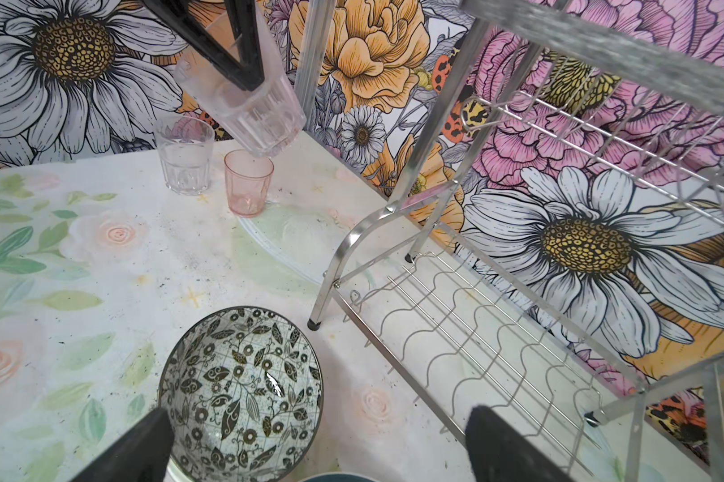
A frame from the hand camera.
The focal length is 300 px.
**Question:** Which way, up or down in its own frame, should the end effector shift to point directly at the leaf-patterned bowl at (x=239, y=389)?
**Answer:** down

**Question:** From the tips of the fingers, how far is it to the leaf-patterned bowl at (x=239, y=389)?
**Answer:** 18.9 cm

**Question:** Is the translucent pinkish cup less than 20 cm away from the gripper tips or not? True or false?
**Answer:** false

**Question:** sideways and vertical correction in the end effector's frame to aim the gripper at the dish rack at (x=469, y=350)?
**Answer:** right by 21.6 cm, down by 22.0 cm

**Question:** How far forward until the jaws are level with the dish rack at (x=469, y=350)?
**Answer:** 25.7 cm

